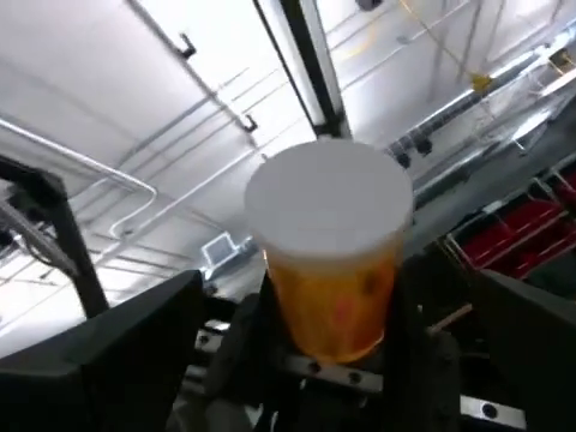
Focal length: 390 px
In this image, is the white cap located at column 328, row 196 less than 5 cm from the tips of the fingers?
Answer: yes
